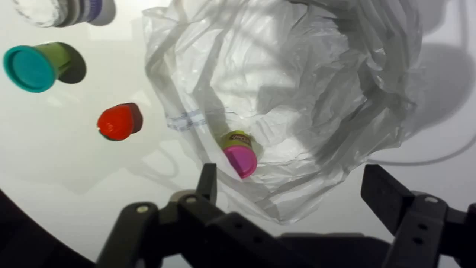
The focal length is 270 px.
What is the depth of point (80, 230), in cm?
50.7
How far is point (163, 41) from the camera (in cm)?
25.0
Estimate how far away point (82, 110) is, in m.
0.384
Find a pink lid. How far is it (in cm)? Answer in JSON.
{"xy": [243, 160], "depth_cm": 34.5}
